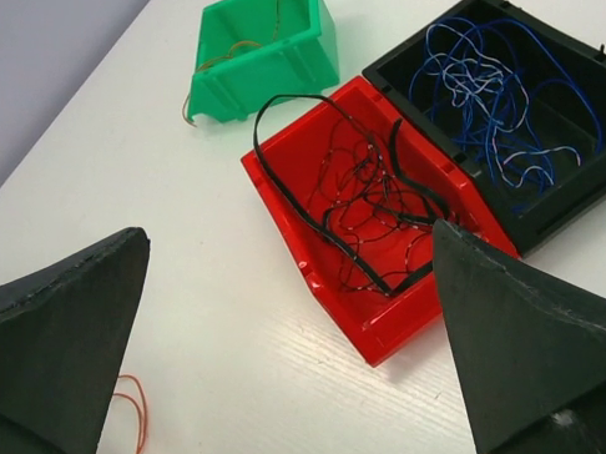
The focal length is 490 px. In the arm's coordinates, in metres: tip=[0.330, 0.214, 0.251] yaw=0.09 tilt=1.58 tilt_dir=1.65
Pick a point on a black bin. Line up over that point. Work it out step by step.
Black bin: pixel (565, 212)
Spot straight below the gripper: (446, 418)
Gap right in the image ≈ 0.104 m
Gap up in the image ≈ 0.101 m
Image right, in the arm's axes = (cos(yaw), sin(yaw)) = (cos(0.09), sin(0.09)) = (0.996, 0.090)
Image up, in the arm's axes = (-sin(yaw), cos(yaw)) = (-0.090, 0.996)
Move = gap right × image right + gap up × image up = 0.104 × (0.996, 0.090) + 0.101 × (-0.090, 0.996) = (0.094, 0.110) m
New position = tip + move = (0.330, 0.214) + (0.094, 0.110) = (0.424, 0.324) m
Distance to move = √(0.094² + 0.110²) = 0.145 m
Lined up already (within 0.02 m)? 0.145 ≥ 0.02, so no
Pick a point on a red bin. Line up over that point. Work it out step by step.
Red bin: pixel (334, 306)
Spot straight below the gripper: (446, 418)
Gap right in the image ≈ -0.046 m
Gap up in the image ≈ 0.056 m
Image right, in the arm's axes = (cos(yaw), sin(yaw)) = (cos(0.09), sin(0.09)) = (0.996, 0.090)
Image up, in the arm's axes = (-sin(yaw), cos(yaw)) = (-0.090, 0.996)
Move = gap right × image right + gap up × image up = -0.046 × (0.996, 0.090) + 0.056 × (-0.090, 0.996) = (-0.051, 0.052) m
New position = tip + move = (0.330, 0.214) + (-0.051, 0.052) = (0.279, 0.266) m
Distance to move = √((-0.051)² + 0.052²) = 0.073 m
Lined up already (within 0.02 m)? 0.073 ≥ 0.02, so no
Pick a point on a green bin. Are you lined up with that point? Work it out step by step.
Green bin: pixel (266, 79)
Spot straight below the gripper: (446, 418)
Gap right in the image ≈ -0.109 m
Gap up in the image ≈ 0.317 m
Image right, in the arm's axes = (cos(yaw), sin(yaw)) = (cos(0.09), sin(0.09)) = (0.996, 0.090)
Image up, in the arm's axes = (-sin(yaw), cos(yaw)) = (-0.090, 0.996)
Move = gap right × image right + gap up × image up = -0.109 × (0.996, 0.090) + 0.317 × (-0.090, 0.996) = (-0.137, 0.306) m
New position = tip + move = (0.330, 0.214) + (-0.137, 0.306) = (0.193, 0.520) m
Distance to move = √((-0.137)² + 0.306²) = 0.335 m
Lined up (within 0.02 m)? 0.335 ≥ 0.02, so no
